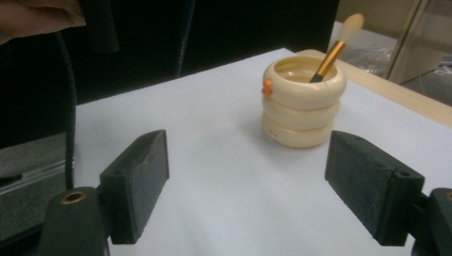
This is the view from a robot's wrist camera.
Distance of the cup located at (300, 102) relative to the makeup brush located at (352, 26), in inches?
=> roughly 4.4 inches
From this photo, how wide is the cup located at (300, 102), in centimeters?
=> roughly 10.0 centimeters
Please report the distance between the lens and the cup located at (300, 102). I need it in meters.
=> roughly 0.271 meters
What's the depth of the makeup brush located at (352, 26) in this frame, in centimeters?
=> roughly 27.4 centimeters
